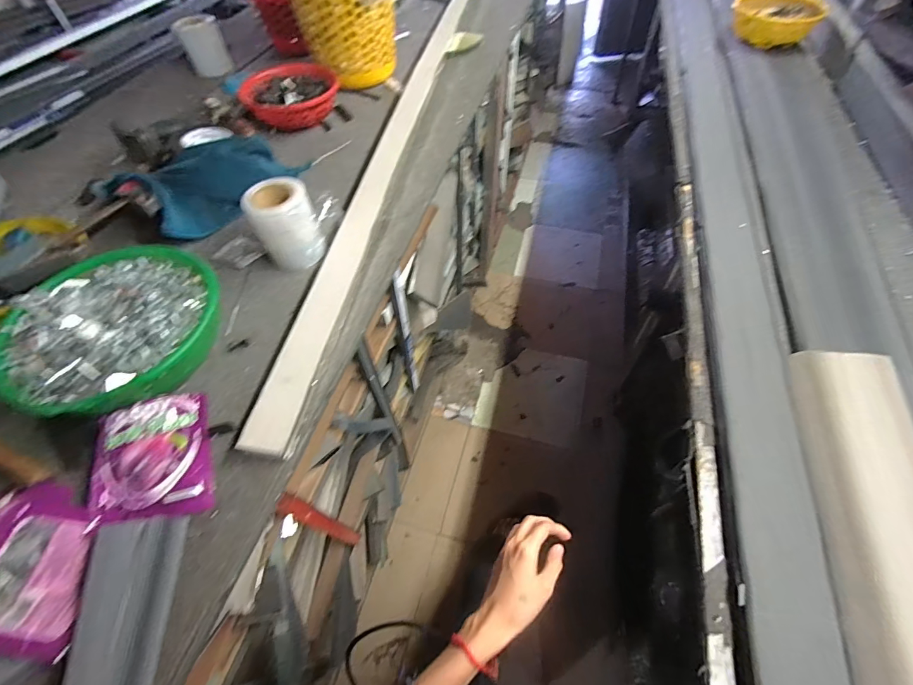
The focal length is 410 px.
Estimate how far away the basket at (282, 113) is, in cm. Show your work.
Edges: (237, 96), (337, 96)
Real span ≈ 20.9 cm
Span in pixels = 337 - 237 = 100 px
Distance = focal length · real span / span in pixels = 410 · 20.9 / 100 = 85.7 cm
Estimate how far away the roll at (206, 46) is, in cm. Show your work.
Edges: (190, 16), (217, 78)
Real span ≈ 15.9 cm
Span in pixels = √((217 - 190)² + (78 - 16)²) = 68 px
Distance = focal length · real span / span in pixels = 410 · 15.9 / 68 = 95.9 cm
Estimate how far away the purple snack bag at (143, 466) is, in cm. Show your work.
Edges: (150, 399), (150, 517)
Real span ≈ 12.4 cm
Span in pixels = 517 - 399 = 118 px
Distance = focal length · real span / span in pixels = 410 · 12.4 / 118 = 43.1 cm
